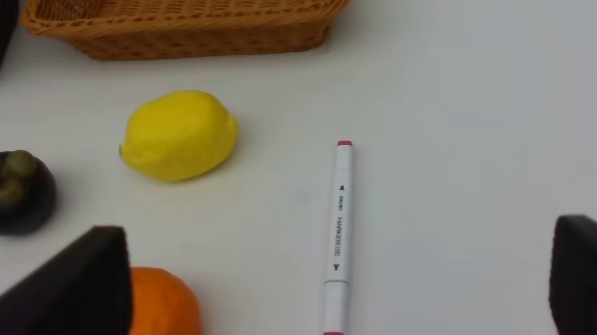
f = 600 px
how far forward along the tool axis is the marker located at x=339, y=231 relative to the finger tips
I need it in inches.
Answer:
around 9.8 inches
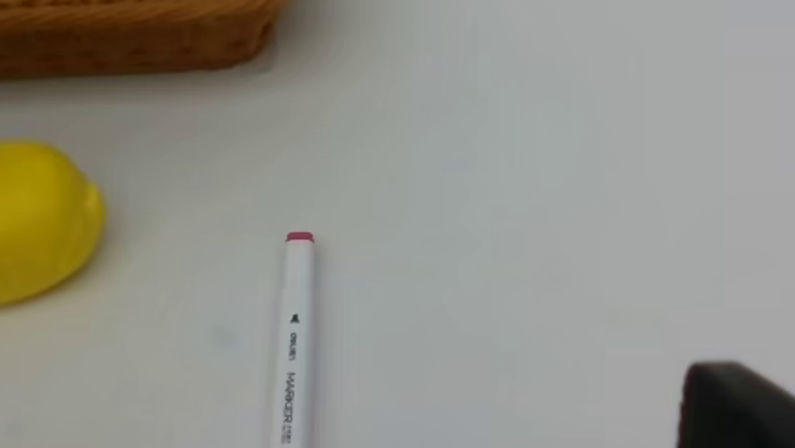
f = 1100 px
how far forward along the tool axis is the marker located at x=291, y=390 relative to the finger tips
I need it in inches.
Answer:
around 9.9 inches
